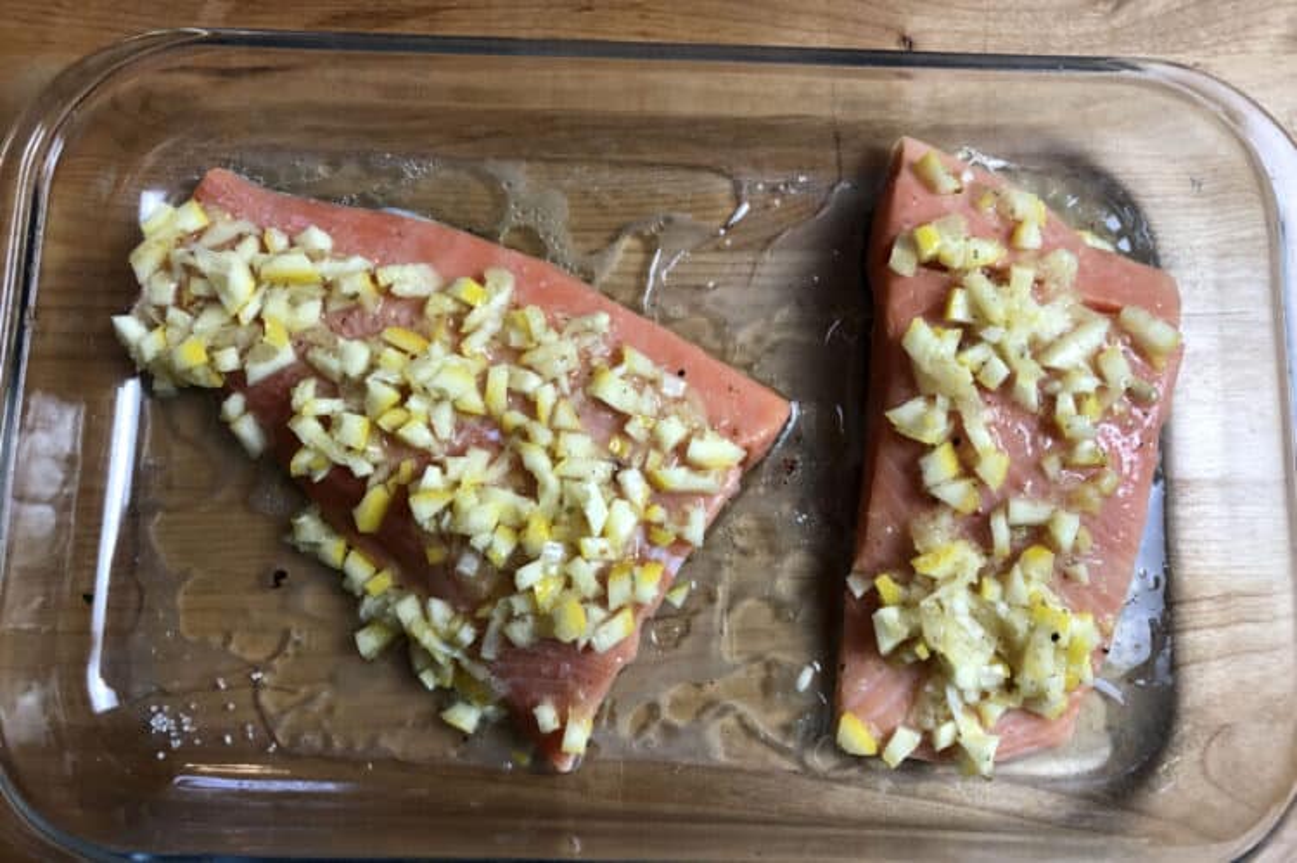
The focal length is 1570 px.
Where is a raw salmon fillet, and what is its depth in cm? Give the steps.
Location: (396, 528)
Edges: (220, 170), (651, 611)
Span in the image = sqrt((651 - 220)^2 + (611 - 170)^2) = 617 px
True span: about 15.0 cm
Distance = focal length * true span / span in the image = 1570 * 15.0 / 617 = 38.2 cm
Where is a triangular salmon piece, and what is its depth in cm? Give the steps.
Location: (457, 434)
Edges: (161, 211), (675, 595)
Span in the image = sqrt((675 - 161)^2 + (595 - 211)^2) = 642 px
True span: about 15.3 cm
Distance = focal length * true span / span in the image = 1570 * 15.3 / 642 = 37.4 cm
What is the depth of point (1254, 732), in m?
0.372
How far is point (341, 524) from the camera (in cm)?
38.4
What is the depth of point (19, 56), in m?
0.408
